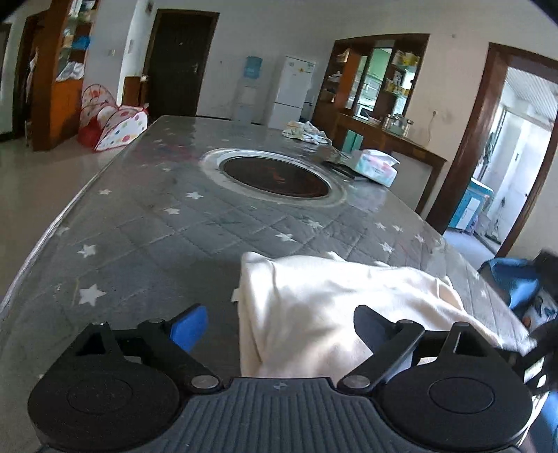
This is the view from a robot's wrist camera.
If I'm looking through this camera, how far away is point (416, 338) in centimetres? Answer in JSON.
=> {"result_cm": 8.0}
distance camera point (77, 173)
Use centimetres. Answer in JSON.
=> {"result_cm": 167.2}
how far away is point (259, 222) from the camera in this shot
Use centimetres. Answer in JSON.
=> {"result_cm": 34.8}
is point (418, 60) further away than 100cm from cam
Answer in JSON.
=> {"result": true}
